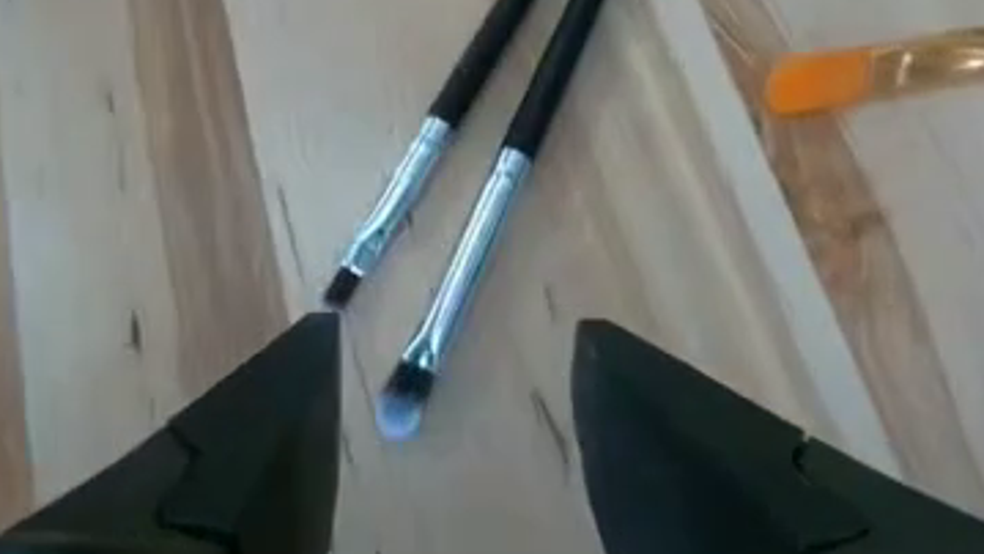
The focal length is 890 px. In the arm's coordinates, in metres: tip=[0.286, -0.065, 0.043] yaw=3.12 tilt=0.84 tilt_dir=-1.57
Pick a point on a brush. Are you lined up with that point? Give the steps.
Brush: pixel (834, 78)
Going straight down, the gripper lands at: (451, 442)
Gap right in the picture ≈ 0.071 m
Gap up in the picture ≈ 0.063 m
Picture right, in the arm's axes = (cos(yaw), sin(yaw)) = (cos(3.12), sin(3.12)) = (-1.000, 0.022)
Picture up, in the arm's axes = (-sin(yaw), cos(yaw)) = (-0.022, -1.000)
Move = gap right · picture right + gap up · picture up = 0.071 · (-1.000, 0.022) + 0.063 · (-0.022, -1.000) = (-0.072, -0.061) m
Target = tip + move = (0.286, -0.065) + (-0.072, -0.061) = (0.214, -0.126) m
Length of the move = √((-0.072)² + (-0.061)²) = 0.094 m
Lined up (within 0.02 m)? 0.094 ≥ 0.02, so no
